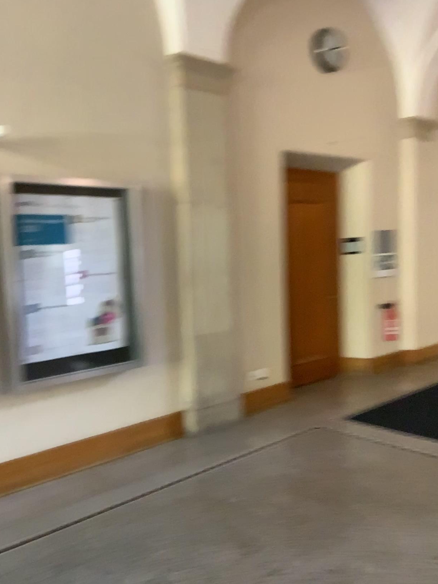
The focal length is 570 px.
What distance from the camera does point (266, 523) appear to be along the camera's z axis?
3.41m

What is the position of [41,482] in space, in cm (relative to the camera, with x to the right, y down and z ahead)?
(-130, 140, 418)

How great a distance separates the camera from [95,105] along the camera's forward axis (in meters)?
4.54

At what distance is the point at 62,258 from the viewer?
14.1 ft

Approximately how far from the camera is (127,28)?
15.4ft

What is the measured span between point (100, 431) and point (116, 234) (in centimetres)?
161

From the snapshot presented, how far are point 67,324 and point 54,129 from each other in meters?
1.46

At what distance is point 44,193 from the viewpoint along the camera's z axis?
4198 mm

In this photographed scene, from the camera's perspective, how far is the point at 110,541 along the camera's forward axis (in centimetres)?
327

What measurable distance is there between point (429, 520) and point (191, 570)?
4.80ft

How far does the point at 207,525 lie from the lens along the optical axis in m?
3.41

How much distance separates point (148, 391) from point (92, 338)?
31.5 inches

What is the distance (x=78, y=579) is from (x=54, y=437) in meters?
1.56

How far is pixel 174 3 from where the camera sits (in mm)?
4932

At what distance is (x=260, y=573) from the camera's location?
2.88 metres

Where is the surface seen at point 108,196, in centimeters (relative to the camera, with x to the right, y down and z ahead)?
(-89, -77, 462)

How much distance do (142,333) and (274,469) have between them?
5.19 ft

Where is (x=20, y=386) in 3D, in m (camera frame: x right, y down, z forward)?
(-1.43, 0.68, 4.10)
